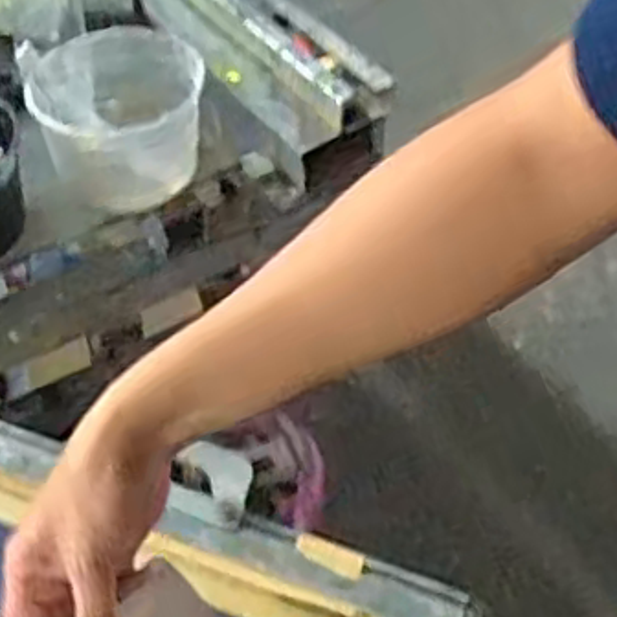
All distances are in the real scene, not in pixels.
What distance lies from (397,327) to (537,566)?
1508 millimetres

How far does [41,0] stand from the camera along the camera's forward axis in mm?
907

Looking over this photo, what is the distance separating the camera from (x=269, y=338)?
0.50m

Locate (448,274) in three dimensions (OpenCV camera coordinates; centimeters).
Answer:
(6.2, -1.5, 48.4)

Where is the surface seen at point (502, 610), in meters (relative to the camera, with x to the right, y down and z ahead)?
(0.341, 0.536, 1.866)

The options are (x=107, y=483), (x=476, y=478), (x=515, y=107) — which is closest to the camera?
(x=515, y=107)

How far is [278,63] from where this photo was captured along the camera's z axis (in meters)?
0.88

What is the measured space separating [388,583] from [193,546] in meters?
0.14

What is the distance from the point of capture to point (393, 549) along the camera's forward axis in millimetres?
1897

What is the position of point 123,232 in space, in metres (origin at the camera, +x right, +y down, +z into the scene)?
(-0.141, -0.058, 0.793)

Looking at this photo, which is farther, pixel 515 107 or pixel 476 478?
pixel 476 478

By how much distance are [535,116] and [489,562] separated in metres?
1.57

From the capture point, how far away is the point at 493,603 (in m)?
1.89

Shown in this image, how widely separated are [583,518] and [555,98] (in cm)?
158.7

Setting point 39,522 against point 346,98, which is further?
point 346,98

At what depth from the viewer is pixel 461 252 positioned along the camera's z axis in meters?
0.48

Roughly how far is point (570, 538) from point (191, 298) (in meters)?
1.26

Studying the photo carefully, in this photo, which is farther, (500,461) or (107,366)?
(500,461)

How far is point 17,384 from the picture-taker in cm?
81.1

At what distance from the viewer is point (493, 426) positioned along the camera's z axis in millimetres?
1926

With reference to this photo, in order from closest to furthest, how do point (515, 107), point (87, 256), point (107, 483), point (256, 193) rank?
point (515, 107), point (107, 483), point (87, 256), point (256, 193)

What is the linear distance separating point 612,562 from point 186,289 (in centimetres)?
129.9

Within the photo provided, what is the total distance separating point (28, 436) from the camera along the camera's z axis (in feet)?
2.49
